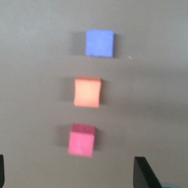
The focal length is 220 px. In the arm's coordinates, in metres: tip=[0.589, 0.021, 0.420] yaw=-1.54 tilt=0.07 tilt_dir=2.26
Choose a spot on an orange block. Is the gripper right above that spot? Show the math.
Orange block: pixel (88, 92)
Where the gripper would land: (87, 90)
Gap right in the picture ≈ 0.001 m
Gap up in the picture ≈ -0.004 m
Picture right, in the arm's axes = (cos(yaw), sin(yaw)) = (cos(-1.54), sin(-1.54)) = (0.031, -1.000)
Picture up, in the arm's axes = (-sin(yaw), cos(yaw)) = (1.000, 0.031)
Move = gap right * picture right + gap up * picture up = 0.001 * (0.031, -1.000) + (-0.004) * (1.000, 0.031) = (-0.004, -0.001) m
Target = tip + move = (0.589, 0.021) + (-0.004, -0.001) = (0.585, 0.020) m
Distance to move = sqrt((-0.004)^2 + (-0.001)^2) = 0.004 m
Lined up (within 0.02 m)? 0.004 < 0.02, so yes
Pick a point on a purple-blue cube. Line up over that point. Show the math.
Purple-blue cube: pixel (100, 43)
Where the gripper would land: (87, 90)
Gap right in the picture ≈ 0.031 m
Gap up in the picture ≈ 0.110 m
Picture right, in the arm's axes = (cos(yaw), sin(yaw)) = (cos(-1.54), sin(-1.54)) = (0.031, -1.000)
Picture up, in the arm's axes = (-sin(yaw), cos(yaw)) = (1.000, 0.031)
Move = gap right * picture right + gap up * picture up = 0.031 * (0.031, -1.000) + 0.110 * (1.000, 0.031) = (0.111, -0.028) m
Target = tip + move = (0.589, 0.021) + (0.111, -0.028) = (0.700, -0.007) m
Distance to move = sqrt(0.111^2 + (-0.028)^2) = 0.114 m
Already lined up (within 0.02 m)? 0.114 >= 0.02, so no
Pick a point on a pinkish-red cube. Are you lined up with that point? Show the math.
Pinkish-red cube: pixel (82, 141)
Where the gripper would land: (87, 90)
Gap right in the picture ≈ -0.015 m
Gap up in the picture ≈ -0.127 m
Picture right, in the arm's axes = (cos(yaw), sin(yaw)) = (cos(-1.54), sin(-1.54)) = (0.031, -1.000)
Picture up, in the arm's axes = (-sin(yaw), cos(yaw)) = (1.000, 0.031)
Move = gap right * picture right + gap up * picture up = -0.015 * (0.031, -1.000) + (-0.127) * (1.000, 0.031) = (-0.127, 0.011) m
Target = tip + move = (0.589, 0.021) + (-0.127, 0.011) = (0.462, 0.032) m
Distance to move = sqrt((-0.127)^2 + 0.011^2) = 0.127 m
Lined up (within 0.02 m)? 0.127 >= 0.02, so no
